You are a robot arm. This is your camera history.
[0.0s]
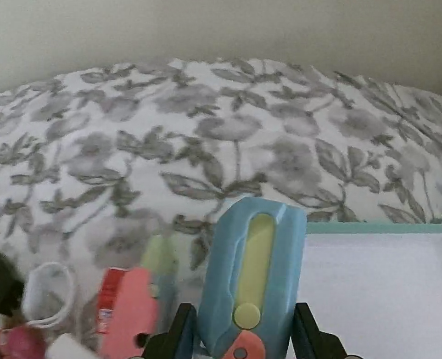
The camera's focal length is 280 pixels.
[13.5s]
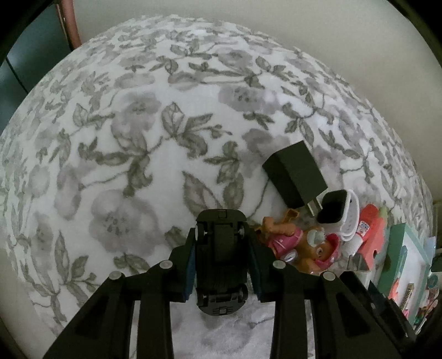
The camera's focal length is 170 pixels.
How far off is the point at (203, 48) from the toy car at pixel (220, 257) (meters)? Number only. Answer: 0.311
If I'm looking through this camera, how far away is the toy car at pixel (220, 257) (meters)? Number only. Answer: 0.096
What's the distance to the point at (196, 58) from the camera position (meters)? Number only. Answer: 0.203
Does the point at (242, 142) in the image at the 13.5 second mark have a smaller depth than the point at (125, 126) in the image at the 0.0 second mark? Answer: Yes
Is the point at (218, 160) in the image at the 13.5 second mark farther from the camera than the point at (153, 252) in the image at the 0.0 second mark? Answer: No
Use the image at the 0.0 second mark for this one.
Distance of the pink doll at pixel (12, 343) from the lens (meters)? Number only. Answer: 0.141
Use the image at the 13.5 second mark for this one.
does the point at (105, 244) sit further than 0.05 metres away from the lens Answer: Yes
